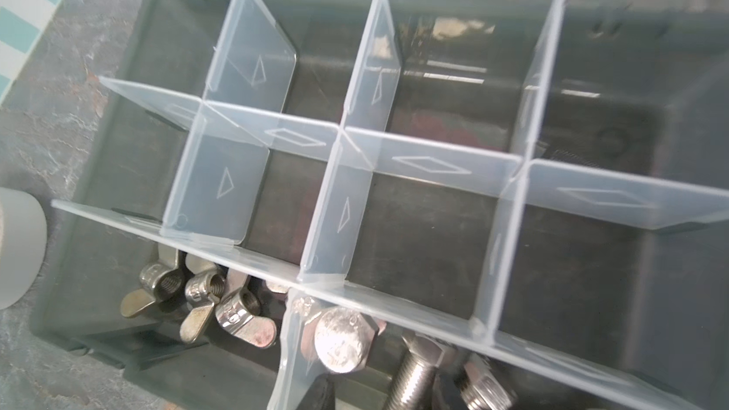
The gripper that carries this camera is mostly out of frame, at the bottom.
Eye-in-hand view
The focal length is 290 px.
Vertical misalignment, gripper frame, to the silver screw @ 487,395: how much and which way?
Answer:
Down by 29 millimetres.
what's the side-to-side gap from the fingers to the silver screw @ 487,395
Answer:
Right by 46 millimetres.
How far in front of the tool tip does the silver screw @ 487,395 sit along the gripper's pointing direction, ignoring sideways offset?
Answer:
20 millimetres.
